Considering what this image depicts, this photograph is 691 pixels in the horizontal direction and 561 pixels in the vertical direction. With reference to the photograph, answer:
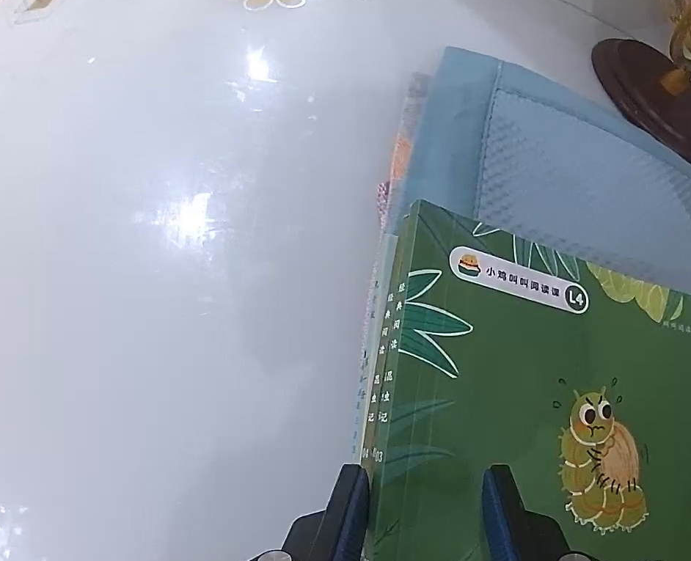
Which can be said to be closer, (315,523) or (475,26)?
(315,523)

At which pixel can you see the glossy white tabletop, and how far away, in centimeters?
(96, 276), 18.4 centimeters

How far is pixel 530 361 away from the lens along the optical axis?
0.128 metres

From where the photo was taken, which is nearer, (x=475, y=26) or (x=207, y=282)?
(x=207, y=282)

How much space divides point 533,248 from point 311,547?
4.62 inches

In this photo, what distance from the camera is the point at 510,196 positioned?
8.58 inches

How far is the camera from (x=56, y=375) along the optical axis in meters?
0.166

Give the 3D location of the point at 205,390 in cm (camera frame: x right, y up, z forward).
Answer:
(-5.7, -4.2, 17.3)

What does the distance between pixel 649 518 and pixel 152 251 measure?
0.736 feet

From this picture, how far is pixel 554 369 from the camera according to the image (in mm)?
128

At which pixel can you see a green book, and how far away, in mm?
(575, 387), 126 mm

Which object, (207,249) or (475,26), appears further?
(475,26)

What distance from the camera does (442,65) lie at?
0.838 feet

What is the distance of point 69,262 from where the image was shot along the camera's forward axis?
0.606ft

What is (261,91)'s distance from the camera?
0.766 feet

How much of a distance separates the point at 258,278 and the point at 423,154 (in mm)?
101

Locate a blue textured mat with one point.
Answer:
(610,180)

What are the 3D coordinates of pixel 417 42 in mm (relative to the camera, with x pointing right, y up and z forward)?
(40, 159, 268)

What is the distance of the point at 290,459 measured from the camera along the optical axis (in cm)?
16.7

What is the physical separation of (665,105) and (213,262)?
34.4 centimetres
